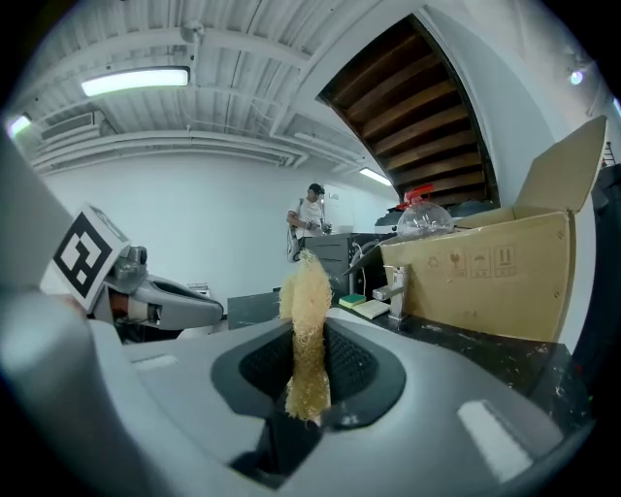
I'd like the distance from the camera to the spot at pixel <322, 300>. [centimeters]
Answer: Approx. 9.4 cm
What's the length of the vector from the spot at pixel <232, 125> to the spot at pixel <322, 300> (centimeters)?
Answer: Approx. 262.1 cm
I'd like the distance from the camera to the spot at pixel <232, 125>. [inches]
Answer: Approx. 63.4 in
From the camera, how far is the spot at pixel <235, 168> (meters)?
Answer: Approx. 1.990 m
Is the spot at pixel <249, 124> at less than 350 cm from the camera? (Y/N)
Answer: Y
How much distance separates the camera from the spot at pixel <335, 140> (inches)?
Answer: Approx. 83.0 in
